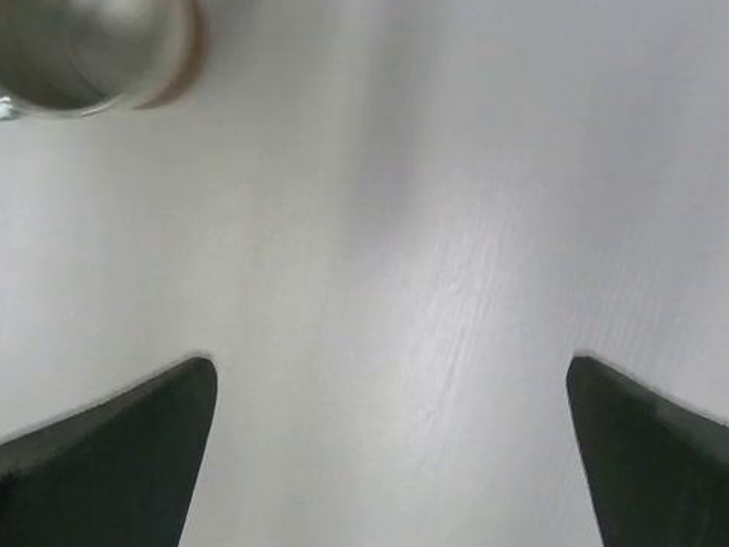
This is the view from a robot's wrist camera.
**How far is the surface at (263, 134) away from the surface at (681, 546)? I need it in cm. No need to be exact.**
25 cm.

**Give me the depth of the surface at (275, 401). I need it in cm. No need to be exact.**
33 cm.

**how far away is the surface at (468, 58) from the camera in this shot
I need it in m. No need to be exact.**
0.28 m.

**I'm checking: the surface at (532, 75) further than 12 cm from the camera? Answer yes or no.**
Yes.

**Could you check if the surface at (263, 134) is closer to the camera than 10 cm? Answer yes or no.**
No.

